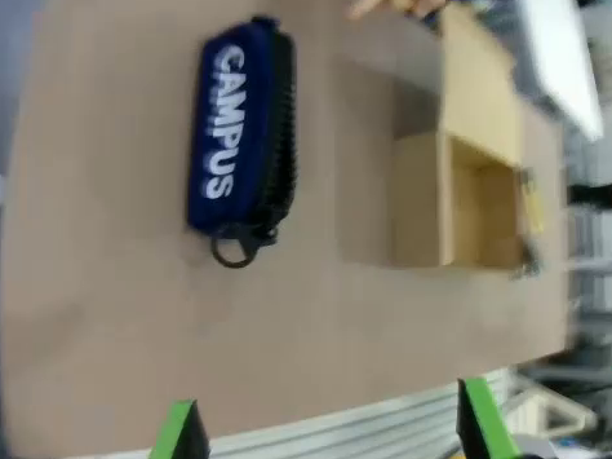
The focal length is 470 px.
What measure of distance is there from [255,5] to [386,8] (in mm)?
257

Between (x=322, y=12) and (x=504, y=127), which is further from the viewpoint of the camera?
(x=504, y=127)

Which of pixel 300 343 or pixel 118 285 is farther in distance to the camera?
pixel 300 343

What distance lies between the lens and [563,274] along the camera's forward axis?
1066 millimetres

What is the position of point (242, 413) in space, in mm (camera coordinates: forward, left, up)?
(460, 68, -190)

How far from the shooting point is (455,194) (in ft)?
2.429

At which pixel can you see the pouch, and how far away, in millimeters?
(235, 141), 407 millimeters

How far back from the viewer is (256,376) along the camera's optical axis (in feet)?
1.561

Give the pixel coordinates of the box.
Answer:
(456, 199)

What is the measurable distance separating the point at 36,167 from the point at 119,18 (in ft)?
0.546

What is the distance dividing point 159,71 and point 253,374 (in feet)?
1.058

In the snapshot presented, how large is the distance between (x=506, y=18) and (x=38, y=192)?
1352 mm

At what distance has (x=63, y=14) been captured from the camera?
1.194ft

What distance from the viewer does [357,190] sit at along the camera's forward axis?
59.4 cm

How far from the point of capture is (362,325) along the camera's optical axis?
58.2 cm

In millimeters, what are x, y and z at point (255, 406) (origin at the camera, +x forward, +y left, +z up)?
(471, 55, -187)

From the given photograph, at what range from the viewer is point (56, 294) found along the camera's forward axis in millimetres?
354

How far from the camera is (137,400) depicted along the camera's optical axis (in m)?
0.391

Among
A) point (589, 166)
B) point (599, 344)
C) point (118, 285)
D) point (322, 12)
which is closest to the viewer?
point (118, 285)
